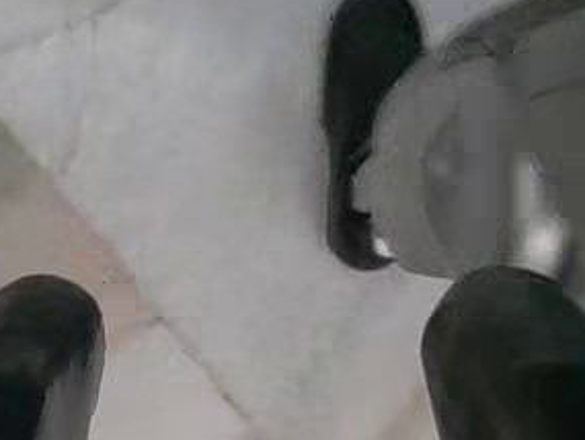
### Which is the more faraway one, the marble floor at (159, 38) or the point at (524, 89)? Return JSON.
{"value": "marble floor at (159, 38)"}

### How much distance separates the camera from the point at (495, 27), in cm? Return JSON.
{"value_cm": 27.9}

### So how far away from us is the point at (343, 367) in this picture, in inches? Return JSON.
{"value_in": 24.2}

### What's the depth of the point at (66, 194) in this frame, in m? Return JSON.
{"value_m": 0.585}

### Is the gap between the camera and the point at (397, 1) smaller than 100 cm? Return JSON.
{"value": true}

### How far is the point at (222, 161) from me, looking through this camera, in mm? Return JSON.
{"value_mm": 587}

